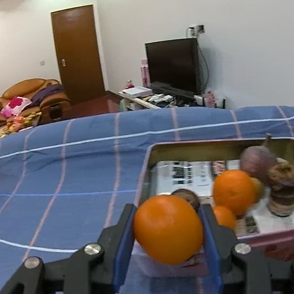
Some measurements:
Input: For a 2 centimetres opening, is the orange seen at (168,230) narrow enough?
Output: no
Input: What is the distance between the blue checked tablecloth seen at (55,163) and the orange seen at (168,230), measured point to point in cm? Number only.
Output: 27.5
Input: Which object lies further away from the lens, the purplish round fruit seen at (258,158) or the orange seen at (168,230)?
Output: purplish round fruit
